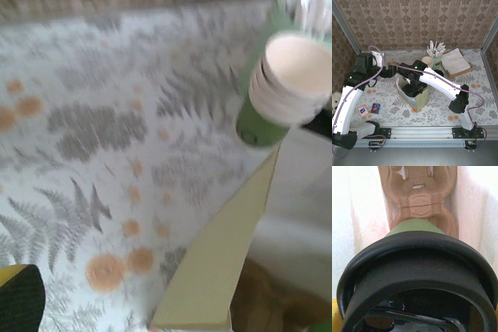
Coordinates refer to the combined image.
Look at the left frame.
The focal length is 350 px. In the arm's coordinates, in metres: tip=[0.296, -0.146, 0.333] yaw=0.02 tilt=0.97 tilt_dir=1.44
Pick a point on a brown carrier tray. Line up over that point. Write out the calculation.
Brown carrier tray: at (281, 308)
Spot straight below the gripper: (134, 328)
Error right in the image ≈ 0.153 m
Error up in the image ≈ 0.017 m
Image right, in the arm's axes = (cos(yaw), sin(yaw)) = (cos(0.02), sin(0.02)) = (1.000, 0.020)
Image up, in the arm's axes = (-sin(yaw), cos(yaw)) = (-0.020, 1.000)
Move = error right · image right + error up · image up = 0.153 · (1.000, 0.020) + 0.017 · (-0.020, 1.000) = (0.153, 0.020) m
Goal = tip + move = (0.296, -0.146) + (0.153, 0.020) = (0.449, -0.126) m
Distance to move = √(0.153² + 0.020²) = 0.154 m
Already lined up (within 0.02 m)? 0.154 ≥ 0.02, so no
